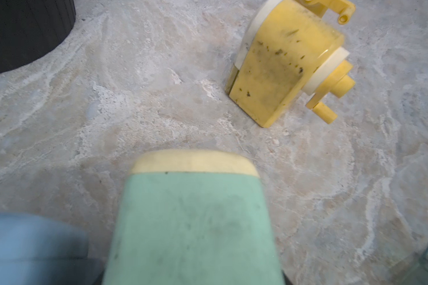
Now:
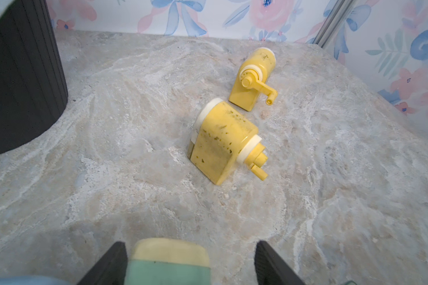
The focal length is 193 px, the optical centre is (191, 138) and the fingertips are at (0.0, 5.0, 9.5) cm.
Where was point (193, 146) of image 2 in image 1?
[237, 73]
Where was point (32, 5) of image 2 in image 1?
out of view
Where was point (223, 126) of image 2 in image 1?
[292, 31]
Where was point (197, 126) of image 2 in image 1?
[249, 38]
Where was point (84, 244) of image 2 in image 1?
[98, 184]
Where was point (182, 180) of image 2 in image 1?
[219, 119]
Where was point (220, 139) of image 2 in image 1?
[285, 52]
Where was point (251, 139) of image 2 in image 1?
[335, 51]
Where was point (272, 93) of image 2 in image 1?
[348, 7]
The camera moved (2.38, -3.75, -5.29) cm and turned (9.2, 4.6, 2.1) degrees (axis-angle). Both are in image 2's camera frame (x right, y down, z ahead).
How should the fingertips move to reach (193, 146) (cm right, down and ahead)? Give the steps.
Match in image 1: (237, 73)
Lens distortion: small, but non-square pixels can throw off triangulation
Estimated depth ≈ 24.3 cm
Right of the camera = (x − centre x) × depth ÷ focal length = (193 − 191) × 24.3 ÷ 193 = 0.3 cm
Down from the camera = (y − centre y) × depth ÷ focal length = (146 − 138) × 24.3 ÷ 193 = 1.0 cm
Offset = (right, down, depth) − fingertips = (0.3, 1.0, 24.3) − (0.0, 5.0, 9.5) = (0.3, -4.0, 14.8) cm
Between the fingers? no
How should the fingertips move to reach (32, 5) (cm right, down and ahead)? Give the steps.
Match in image 1: out of view, so can't triangulate
Estimated depth ≈ 18.8 cm
Right of the camera ≈ -15.5 cm
Down from the camera ≈ -12.2 cm
Offset = (right, down, depth) − fingertips = (-15.5, -12.2, 18.8) − (0.0, 5.0, 9.5) = (-15.5, -17.2, 9.3) cm
Between the fingers? no
